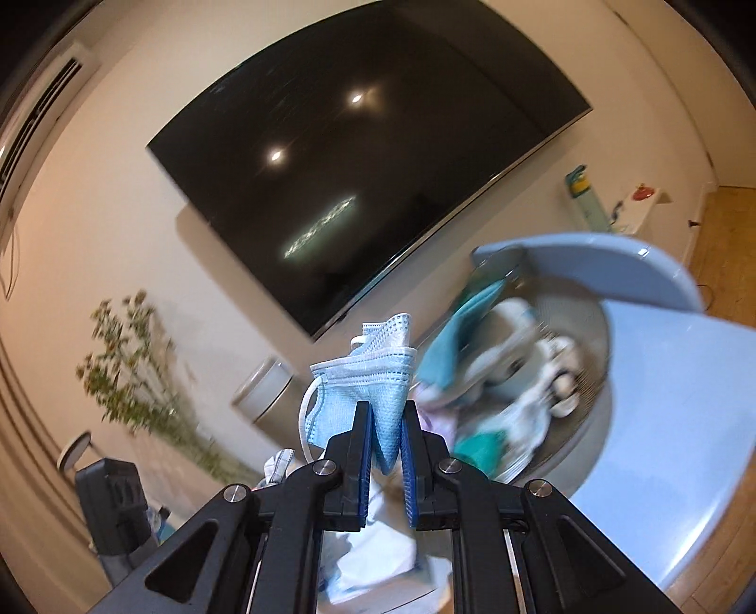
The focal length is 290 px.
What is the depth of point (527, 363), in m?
0.227
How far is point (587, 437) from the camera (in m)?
0.181
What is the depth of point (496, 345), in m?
0.212
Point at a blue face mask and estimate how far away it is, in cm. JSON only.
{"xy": [376, 374], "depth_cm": 12.7}
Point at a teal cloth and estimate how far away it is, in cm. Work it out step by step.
Location: (437, 370)
Endpoints: (430, 384), (478, 292)
Size in the image = √((478 − 430)² + (384 − 292)²) = 104 px
Real size ≈ 7.7 cm
Distance from the camera = focal length × real size ÷ size in the image = 290 × 7.7 ÷ 104 = 21.5 cm
